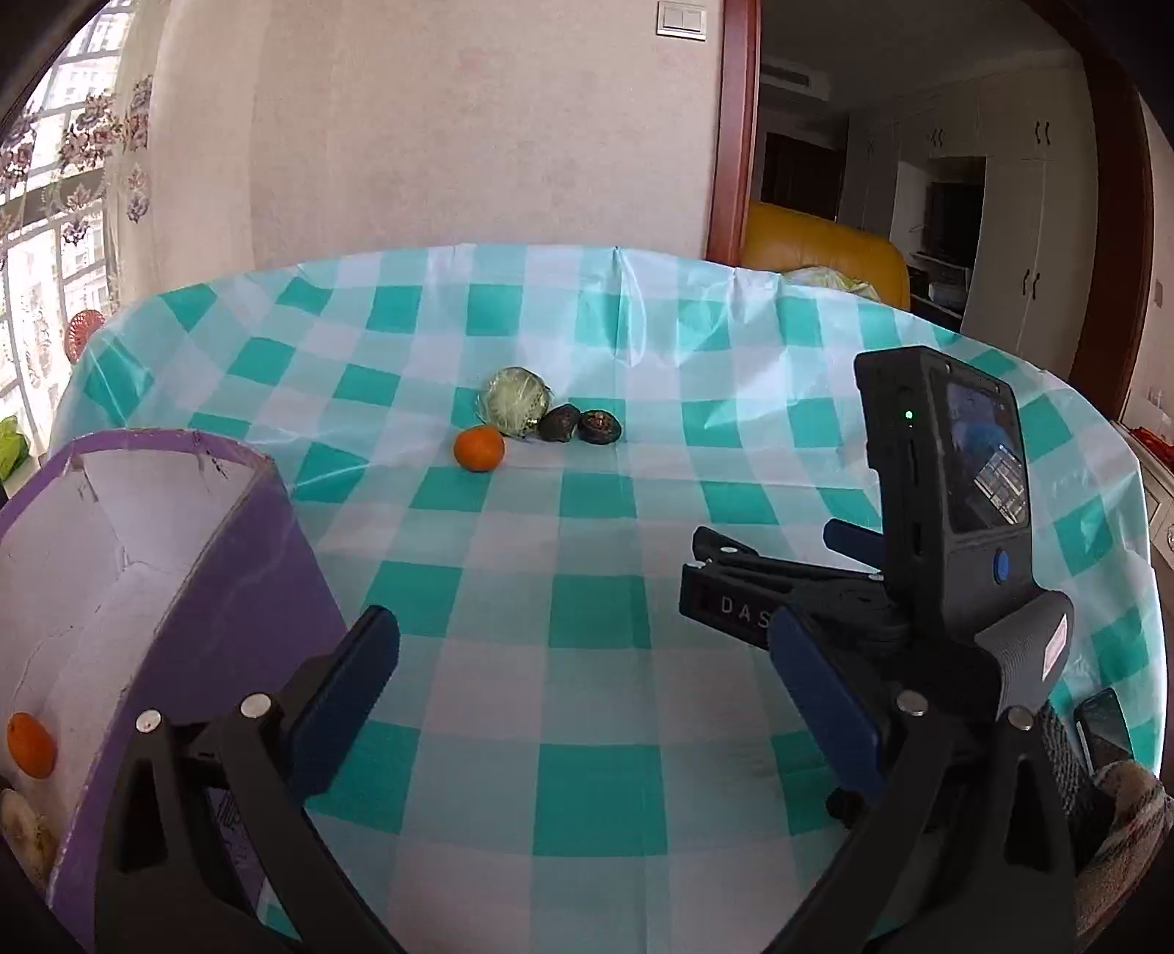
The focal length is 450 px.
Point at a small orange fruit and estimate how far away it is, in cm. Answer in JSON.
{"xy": [478, 448], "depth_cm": 35.0}
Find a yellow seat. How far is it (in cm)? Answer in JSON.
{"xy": [784, 240], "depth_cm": 116.8}
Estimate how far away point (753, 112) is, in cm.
55.7
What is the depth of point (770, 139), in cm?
325.4
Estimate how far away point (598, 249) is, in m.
0.425
